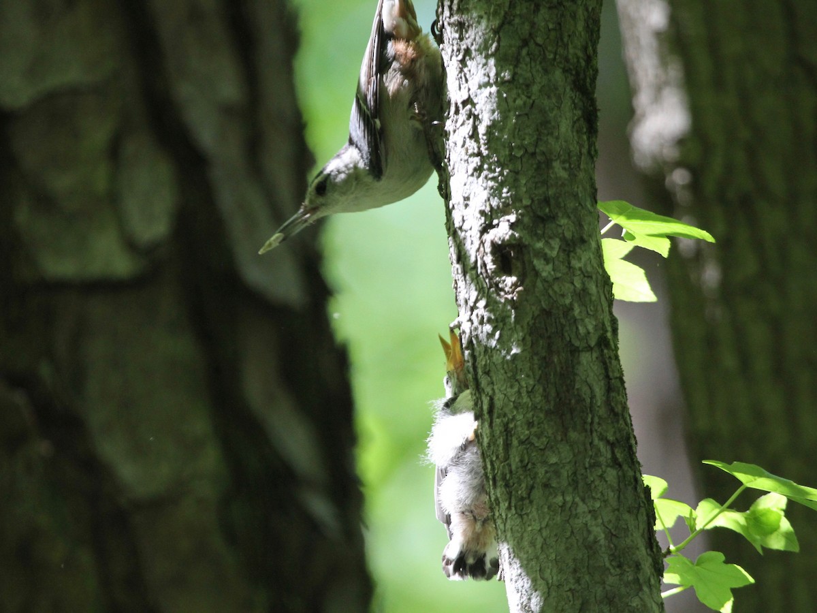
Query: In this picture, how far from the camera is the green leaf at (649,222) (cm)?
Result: ~44.1cm
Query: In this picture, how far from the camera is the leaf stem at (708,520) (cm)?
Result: ~44.2cm
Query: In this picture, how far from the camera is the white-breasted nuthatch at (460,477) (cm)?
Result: ~54.4cm
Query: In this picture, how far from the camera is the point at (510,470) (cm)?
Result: ~41.6cm
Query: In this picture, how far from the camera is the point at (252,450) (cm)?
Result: ~57.8cm
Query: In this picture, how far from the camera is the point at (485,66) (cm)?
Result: ~41.8cm
